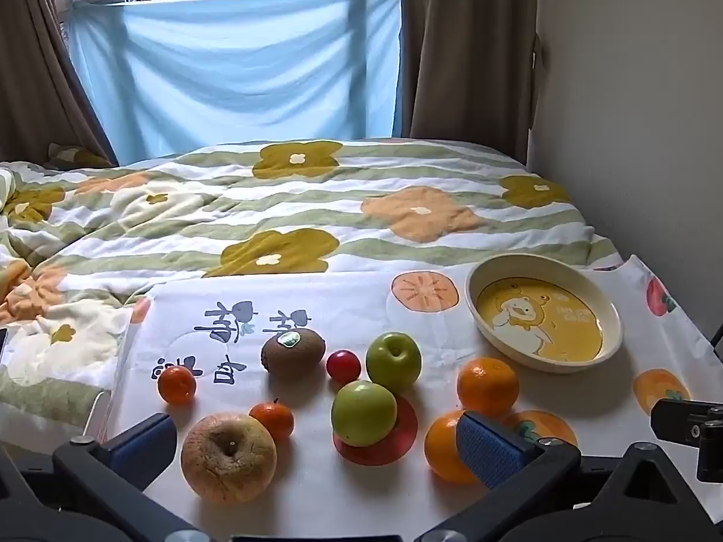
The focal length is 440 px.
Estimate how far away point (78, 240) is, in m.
1.02
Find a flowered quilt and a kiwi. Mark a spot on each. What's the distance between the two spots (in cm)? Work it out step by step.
Flowered quilt: pixel (49, 256), depth ≈ 96.8 cm
Kiwi: pixel (292, 354), depth ≈ 39.8 cm
Difference across the image ≈ 69.4 cm
Depth difference = 96.8 - 39.8 = 57.0 cm
Straight-line distance = √(difference across the image² + depth difference²) = √(69.4² + 57.0²) = 89.8 cm
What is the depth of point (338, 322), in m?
0.48
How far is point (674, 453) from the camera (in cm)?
30.8
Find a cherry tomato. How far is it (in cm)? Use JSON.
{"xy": [344, 367], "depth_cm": 40.0}
